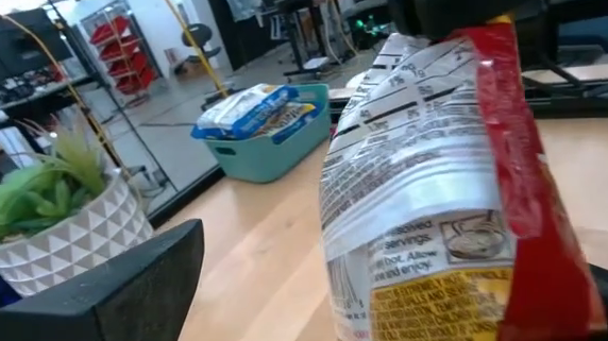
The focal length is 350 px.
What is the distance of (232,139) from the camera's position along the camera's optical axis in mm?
476

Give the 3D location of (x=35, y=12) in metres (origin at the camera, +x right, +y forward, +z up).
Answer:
(-1.820, 2.297, 1.074)

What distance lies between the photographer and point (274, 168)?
494mm

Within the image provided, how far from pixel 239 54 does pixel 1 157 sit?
4.058 meters

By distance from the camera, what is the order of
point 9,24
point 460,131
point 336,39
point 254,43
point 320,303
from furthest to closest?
point 254,43
point 336,39
point 9,24
point 320,303
point 460,131

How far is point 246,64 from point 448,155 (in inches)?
236.32

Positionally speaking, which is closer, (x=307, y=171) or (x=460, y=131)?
(x=460, y=131)

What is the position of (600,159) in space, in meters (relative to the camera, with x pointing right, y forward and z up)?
(0.293, 0.343, 0.011)

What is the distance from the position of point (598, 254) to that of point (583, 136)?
185 mm

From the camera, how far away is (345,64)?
4.513 meters

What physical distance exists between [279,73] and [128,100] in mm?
2453

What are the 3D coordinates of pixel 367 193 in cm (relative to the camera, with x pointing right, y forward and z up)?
(1.4, 7.7, -0.5)

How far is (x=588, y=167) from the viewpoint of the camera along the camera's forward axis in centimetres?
33.9

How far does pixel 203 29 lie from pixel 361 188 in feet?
17.325

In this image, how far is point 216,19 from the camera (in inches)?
213.42

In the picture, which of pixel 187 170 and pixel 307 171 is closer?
pixel 307 171

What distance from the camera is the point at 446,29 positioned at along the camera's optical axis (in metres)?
0.071

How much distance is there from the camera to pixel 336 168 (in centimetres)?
8.8

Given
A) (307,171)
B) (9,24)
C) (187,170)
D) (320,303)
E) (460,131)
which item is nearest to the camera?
(460,131)

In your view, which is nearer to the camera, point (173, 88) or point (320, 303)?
point (320, 303)

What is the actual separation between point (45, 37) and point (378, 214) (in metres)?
3.054

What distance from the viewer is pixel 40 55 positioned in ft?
7.668

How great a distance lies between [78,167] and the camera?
32.0cm
